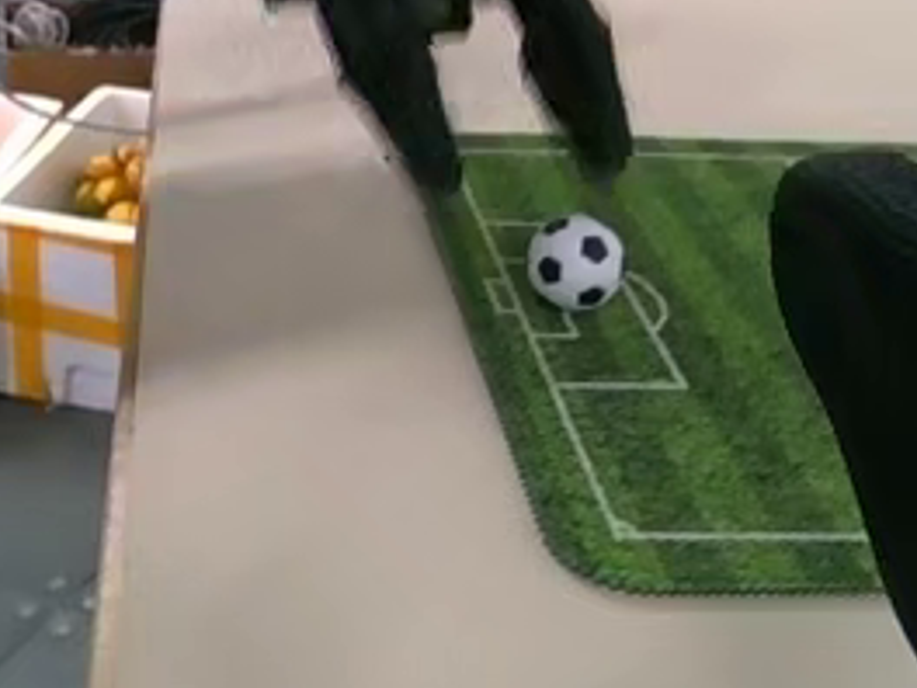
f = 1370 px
is the ball thinner than 4.3 centimeters across
Answer yes or no.
Answer: yes
Where along the depth axis is the ball, counting from the camera, in centimeters?
Answer: approx. 30.8 centimeters
